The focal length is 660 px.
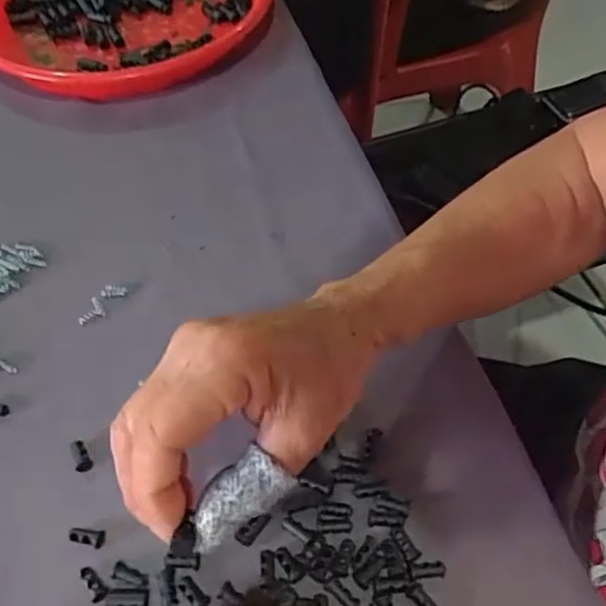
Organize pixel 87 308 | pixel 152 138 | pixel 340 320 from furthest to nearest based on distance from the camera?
pixel 152 138, pixel 87 308, pixel 340 320

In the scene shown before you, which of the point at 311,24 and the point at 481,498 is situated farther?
the point at 311,24

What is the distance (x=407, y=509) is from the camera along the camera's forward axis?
1.022 ft

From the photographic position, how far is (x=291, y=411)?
0.247m

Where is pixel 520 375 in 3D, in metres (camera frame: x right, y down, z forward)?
(0.166, 0.056, 0.511)

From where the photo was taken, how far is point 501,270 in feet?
1.088

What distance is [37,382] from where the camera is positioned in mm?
361

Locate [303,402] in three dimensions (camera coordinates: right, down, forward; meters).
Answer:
(0.000, 0.038, 0.249)

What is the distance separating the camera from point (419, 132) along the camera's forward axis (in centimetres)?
73.3

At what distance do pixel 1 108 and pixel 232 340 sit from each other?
1.234 feet

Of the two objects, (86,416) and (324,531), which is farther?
(86,416)

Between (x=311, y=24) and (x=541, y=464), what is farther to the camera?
(x=311, y=24)

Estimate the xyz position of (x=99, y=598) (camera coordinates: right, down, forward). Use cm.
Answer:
(-9.2, 13.3, 28.6)

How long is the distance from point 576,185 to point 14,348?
315 millimetres

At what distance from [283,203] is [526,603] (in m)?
0.276

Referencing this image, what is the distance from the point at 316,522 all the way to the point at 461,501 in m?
0.072

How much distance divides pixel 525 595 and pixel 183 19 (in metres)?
0.509

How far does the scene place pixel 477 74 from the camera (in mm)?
914

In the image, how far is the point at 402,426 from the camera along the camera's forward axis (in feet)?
1.161

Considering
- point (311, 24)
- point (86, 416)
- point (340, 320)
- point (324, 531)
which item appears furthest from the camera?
point (311, 24)

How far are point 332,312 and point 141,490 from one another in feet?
0.333

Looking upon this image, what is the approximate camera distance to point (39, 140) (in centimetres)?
48.4

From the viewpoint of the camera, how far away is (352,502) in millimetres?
315
